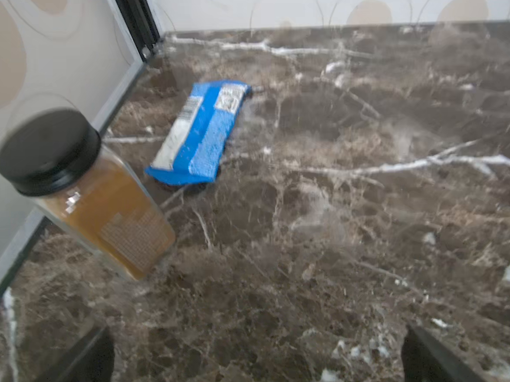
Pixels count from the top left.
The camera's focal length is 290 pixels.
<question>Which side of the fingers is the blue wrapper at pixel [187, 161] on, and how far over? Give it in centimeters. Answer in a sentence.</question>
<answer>The lateral offset of the blue wrapper at pixel [187, 161] from the gripper fingertips is 5.9 cm to the left.</answer>
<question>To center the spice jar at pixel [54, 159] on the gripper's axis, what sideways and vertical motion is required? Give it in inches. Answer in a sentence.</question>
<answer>To line the gripper up with the spice jar at pixel [54, 159] in its own frame, it should move 3.5 in to the left and 1.5 in up.</answer>
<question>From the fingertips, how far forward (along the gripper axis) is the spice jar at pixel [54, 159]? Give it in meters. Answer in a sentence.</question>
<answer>Along the tool axis, the spice jar at pixel [54, 159] sits beyond the tool tip by 0.056 m.</answer>
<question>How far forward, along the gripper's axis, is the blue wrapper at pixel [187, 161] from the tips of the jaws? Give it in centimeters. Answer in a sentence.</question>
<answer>Projected onto the approach axis, the distance from the fingertips to the blue wrapper at pixel [187, 161] comes to 16.2 cm.</answer>
